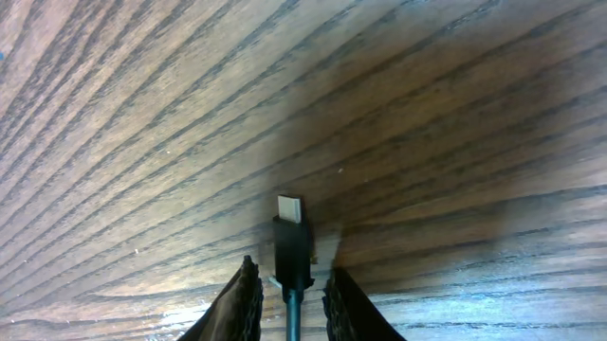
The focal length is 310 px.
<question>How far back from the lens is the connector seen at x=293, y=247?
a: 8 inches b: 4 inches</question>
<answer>b</answer>
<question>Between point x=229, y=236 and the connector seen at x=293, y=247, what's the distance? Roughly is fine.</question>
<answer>1 inch</answer>
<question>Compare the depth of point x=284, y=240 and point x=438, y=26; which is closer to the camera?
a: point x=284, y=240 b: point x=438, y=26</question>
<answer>b</answer>
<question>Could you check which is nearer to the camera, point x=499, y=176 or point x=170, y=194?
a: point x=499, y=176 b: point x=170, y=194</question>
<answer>a</answer>
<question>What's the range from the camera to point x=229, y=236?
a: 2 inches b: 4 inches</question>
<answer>b</answer>
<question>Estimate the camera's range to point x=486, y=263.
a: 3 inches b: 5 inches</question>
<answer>a</answer>
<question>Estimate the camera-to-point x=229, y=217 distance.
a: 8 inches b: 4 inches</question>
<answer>b</answer>
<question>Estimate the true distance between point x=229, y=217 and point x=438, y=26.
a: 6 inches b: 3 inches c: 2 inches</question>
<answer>b</answer>
